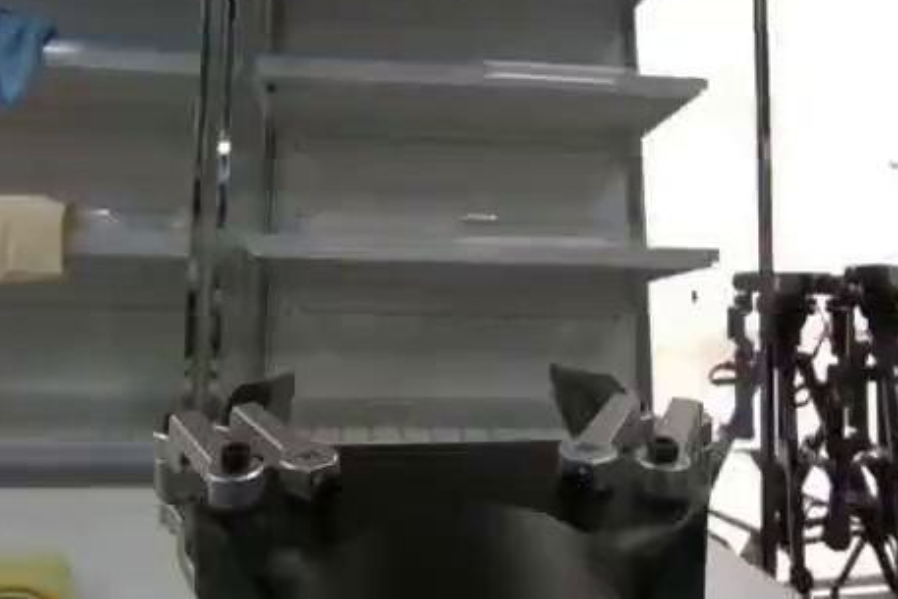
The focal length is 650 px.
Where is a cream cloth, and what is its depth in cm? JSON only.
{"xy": [2, 238], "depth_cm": 111.6}
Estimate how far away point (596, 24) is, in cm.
169.3
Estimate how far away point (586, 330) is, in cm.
159.1
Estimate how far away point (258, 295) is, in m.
1.410
